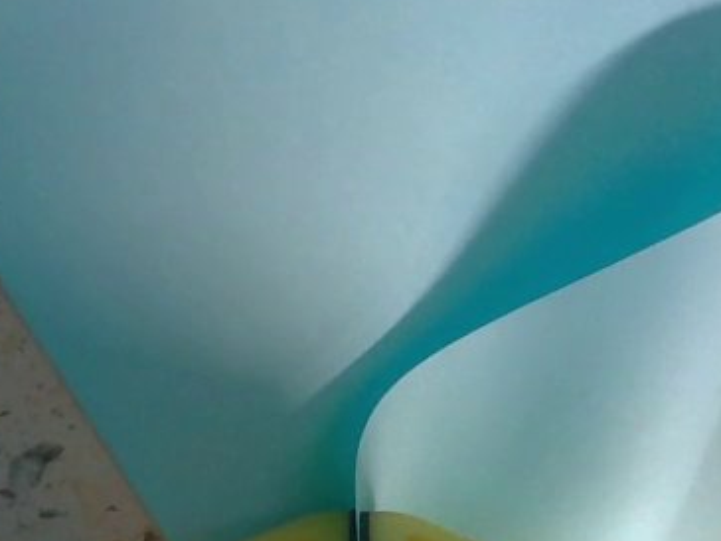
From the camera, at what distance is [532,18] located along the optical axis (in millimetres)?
87

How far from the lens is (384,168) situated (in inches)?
3.35

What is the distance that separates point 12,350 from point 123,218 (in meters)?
0.02

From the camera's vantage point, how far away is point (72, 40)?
0.230ft

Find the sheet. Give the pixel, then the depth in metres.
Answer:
(311,97), 0.080 metres

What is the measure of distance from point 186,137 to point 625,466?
0.250 feet

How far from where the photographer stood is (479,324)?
0.311 ft

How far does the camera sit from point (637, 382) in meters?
0.11

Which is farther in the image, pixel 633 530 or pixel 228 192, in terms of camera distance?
pixel 633 530

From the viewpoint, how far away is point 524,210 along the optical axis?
93 millimetres

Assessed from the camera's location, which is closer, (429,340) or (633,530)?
(429,340)

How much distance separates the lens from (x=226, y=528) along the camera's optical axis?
8.8 cm

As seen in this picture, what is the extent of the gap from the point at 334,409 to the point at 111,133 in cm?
4.0

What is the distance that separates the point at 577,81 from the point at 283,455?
56 mm

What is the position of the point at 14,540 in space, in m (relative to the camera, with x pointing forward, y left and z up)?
(0.079, 0.036, -0.028)

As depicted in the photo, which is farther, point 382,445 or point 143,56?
point 382,445

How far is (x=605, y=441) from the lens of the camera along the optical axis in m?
0.11

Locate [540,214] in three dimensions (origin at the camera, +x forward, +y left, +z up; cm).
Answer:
(9.4, -2.2, 0.7)
